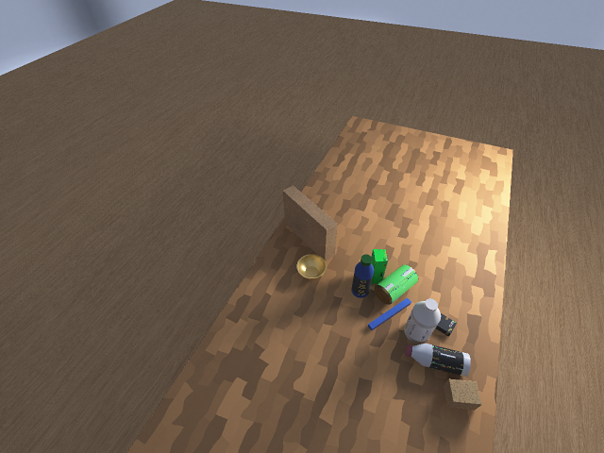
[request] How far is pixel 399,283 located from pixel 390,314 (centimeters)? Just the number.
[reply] 9
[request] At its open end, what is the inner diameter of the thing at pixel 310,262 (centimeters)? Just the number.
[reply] 8
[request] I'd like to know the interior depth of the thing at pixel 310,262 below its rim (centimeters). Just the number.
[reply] 3
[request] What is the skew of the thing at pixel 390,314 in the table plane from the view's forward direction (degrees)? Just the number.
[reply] 58
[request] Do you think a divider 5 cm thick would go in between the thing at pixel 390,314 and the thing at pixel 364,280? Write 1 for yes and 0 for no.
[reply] 1
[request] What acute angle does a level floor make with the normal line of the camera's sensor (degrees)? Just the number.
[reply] 48
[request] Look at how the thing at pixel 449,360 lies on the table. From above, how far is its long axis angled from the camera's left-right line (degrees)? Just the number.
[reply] 16
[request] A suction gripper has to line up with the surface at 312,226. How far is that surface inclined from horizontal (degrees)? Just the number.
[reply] 90
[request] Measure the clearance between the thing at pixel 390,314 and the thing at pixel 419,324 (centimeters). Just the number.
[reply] 4
